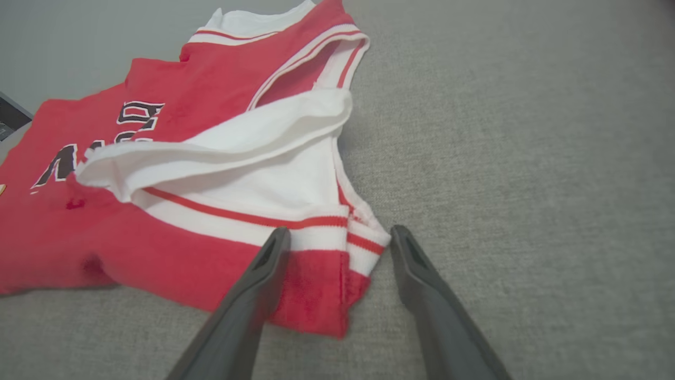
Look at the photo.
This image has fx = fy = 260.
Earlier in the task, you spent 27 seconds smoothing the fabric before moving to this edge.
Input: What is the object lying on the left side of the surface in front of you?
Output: It is a red sports jersey with white trim.
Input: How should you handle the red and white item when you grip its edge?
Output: Pinch the edge firmly and pull gently.
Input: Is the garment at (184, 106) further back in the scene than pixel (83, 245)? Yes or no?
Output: Yes.
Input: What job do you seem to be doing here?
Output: Folding or straightening clothing.
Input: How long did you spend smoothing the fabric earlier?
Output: 27 seconds
